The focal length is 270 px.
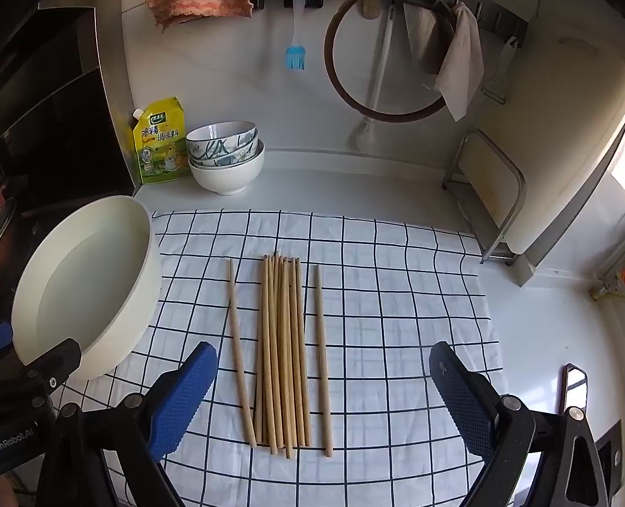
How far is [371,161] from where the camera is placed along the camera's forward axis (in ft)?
1.642

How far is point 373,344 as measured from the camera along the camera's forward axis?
28.7 cm

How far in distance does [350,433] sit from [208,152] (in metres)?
0.411

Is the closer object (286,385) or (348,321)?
(286,385)

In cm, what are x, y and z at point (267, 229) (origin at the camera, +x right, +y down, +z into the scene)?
(-6.6, -3.5, 38.4)

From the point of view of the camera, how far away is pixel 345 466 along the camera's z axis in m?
0.196

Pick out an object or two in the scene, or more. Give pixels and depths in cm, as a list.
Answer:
- white checked cloth [387,328]: 30.1 cm
- blue brush [296,55]: 31.0 cm
- metal rack [494,190]: 34.7 cm

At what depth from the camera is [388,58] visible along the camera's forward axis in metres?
0.343

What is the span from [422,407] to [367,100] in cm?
47.7

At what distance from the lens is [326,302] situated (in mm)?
322

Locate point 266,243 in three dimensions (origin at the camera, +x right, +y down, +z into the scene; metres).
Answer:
(-0.065, -0.015, 0.376)

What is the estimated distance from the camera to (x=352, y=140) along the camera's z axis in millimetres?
479

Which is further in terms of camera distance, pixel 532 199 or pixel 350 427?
pixel 532 199

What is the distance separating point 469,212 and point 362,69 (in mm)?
321

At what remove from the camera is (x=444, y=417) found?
0.226 meters

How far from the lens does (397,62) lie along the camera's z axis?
0.346 meters

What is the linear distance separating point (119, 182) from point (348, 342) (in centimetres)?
54.4

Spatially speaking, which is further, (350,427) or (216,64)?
(216,64)
